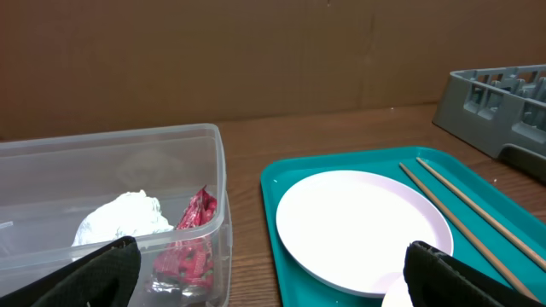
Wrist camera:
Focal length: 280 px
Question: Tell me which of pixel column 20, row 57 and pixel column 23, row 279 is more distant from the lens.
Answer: pixel column 20, row 57

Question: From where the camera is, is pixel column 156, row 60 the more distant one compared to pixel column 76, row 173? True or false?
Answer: True.

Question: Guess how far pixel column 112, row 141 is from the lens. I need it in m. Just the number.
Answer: 0.324

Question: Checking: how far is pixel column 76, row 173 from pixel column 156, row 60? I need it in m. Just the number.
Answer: 0.280

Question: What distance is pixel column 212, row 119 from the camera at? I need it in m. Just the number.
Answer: 0.605

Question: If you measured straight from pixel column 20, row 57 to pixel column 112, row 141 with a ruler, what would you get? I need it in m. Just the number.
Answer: 0.352

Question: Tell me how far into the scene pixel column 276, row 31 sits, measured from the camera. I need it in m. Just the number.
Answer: 0.535

